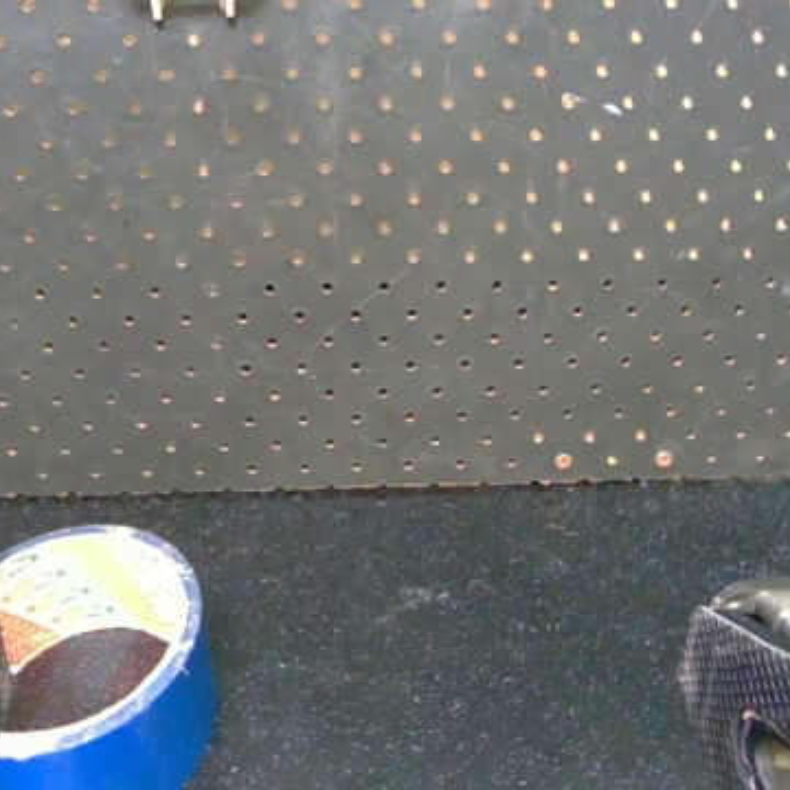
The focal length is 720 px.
Which is positioned closer to the gripper's fingertips, the pegboard at <347, 242> or the blue tape roll at <134, 747>?

the blue tape roll

Is the hammer at <782, 602> to be moved right or left in the image to line up with the gripper, which stays still?

left

Would the fingertips overshoot the level of the hammer at <782, 602> were the gripper moved 80 mm forward along its axis? Return a boolean.

false

In screen terms, is the pegboard at <347, 242> up or down from the hammer at <782, 602>?

up

